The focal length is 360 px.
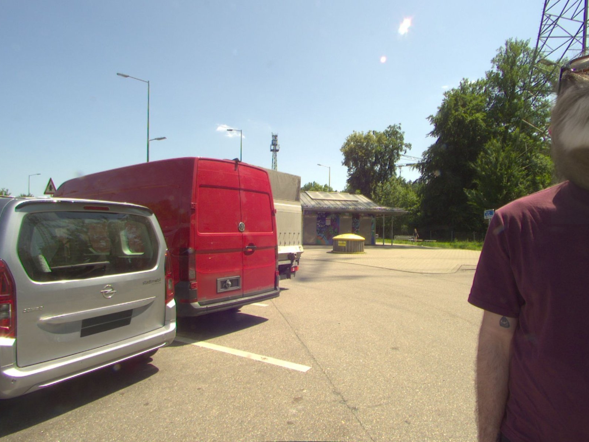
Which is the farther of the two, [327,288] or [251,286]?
[327,288]

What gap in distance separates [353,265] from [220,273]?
36.8 ft

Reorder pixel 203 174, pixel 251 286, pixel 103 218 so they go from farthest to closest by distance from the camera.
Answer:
pixel 251 286 > pixel 203 174 > pixel 103 218

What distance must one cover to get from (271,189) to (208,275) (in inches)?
76.0

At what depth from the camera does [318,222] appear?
29413 millimetres

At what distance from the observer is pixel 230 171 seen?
5.48 metres

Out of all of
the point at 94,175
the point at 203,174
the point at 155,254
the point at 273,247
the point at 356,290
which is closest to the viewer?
the point at 155,254

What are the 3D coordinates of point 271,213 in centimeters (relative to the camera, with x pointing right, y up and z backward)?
(-39, 11, -615)

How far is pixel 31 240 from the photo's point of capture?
9.70ft

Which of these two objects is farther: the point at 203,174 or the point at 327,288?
the point at 327,288

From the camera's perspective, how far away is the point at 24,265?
2.93 m

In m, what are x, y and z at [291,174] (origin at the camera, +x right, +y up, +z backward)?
(-0.07, 1.15, -9.29)

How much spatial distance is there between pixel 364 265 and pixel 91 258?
13.3m

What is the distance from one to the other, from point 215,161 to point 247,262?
1.53 metres

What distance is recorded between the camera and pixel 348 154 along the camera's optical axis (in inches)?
2519

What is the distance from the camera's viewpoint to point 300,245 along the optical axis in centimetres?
954

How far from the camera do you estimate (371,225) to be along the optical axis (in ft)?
99.6

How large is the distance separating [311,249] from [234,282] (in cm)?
1887

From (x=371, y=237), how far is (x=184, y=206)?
2661 cm

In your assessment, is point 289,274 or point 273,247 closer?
point 273,247

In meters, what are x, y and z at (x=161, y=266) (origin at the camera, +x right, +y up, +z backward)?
(-1.43, -0.47, -3.91)

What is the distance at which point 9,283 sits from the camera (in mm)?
2759

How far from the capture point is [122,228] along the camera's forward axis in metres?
3.84
